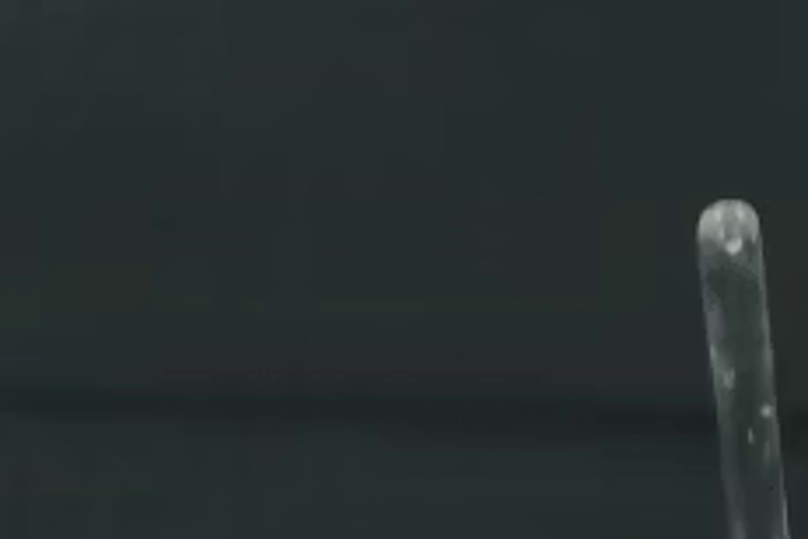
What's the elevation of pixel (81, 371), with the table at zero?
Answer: 0.0 cm
